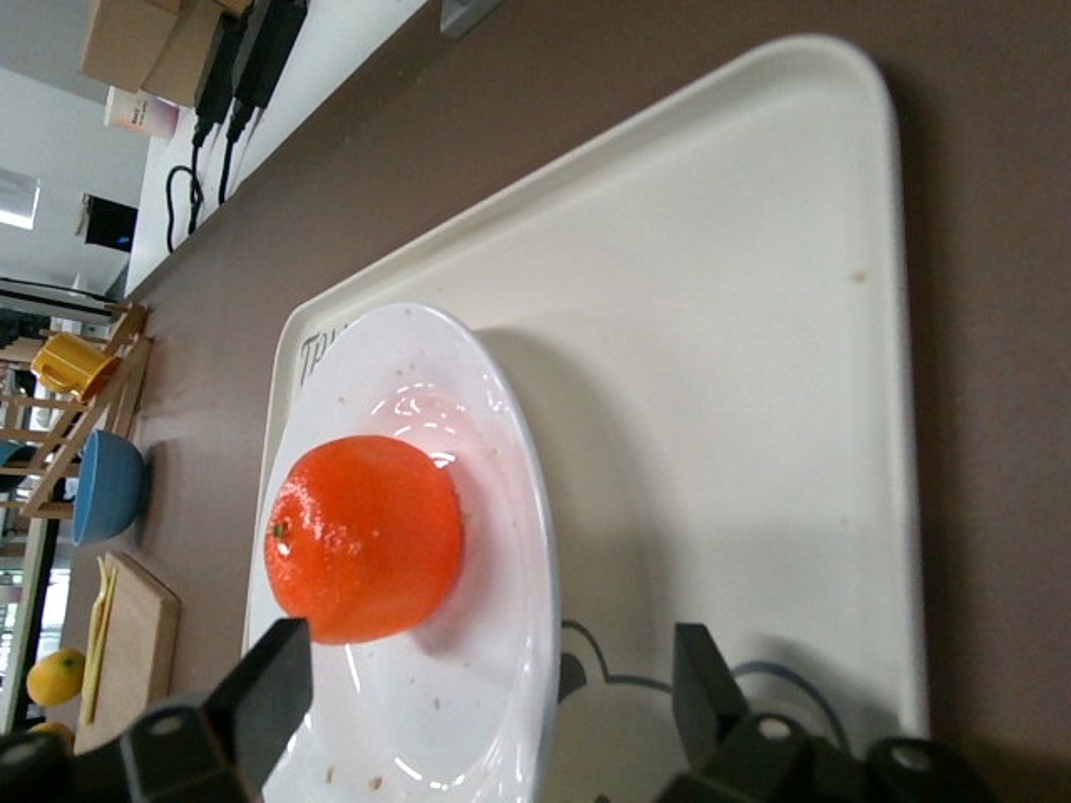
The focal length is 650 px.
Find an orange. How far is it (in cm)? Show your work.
Position in the image: (365, 541)
Endpoints: (364, 435), (364, 641)
Span in the image = 641 - 435 = 206 px
Actual span ≈ 7.1 cm
Depth = focal length * actual span / span in the image = 650 * 7.1 / 206 = 22.4 cm
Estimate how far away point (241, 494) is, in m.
0.479
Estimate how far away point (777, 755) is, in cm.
9.9
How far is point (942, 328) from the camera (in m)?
0.138
